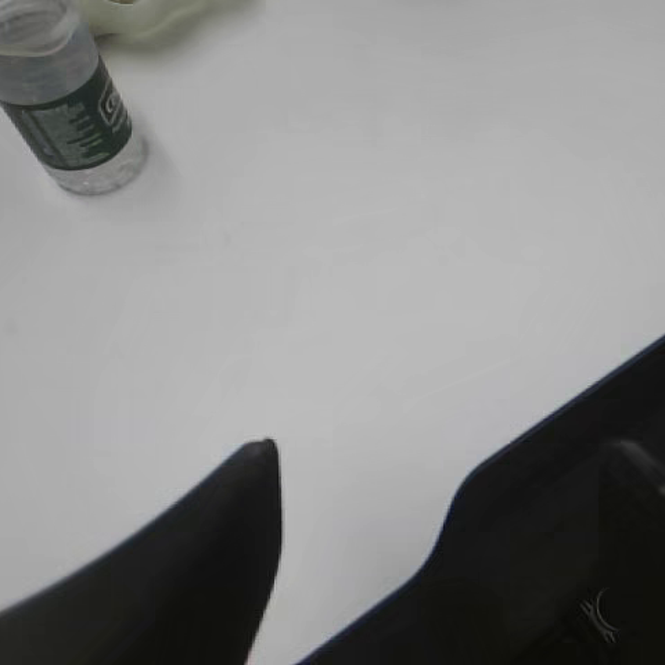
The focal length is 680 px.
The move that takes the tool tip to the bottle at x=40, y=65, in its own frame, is 194 mm left, 63 mm up and 261 mm forward.
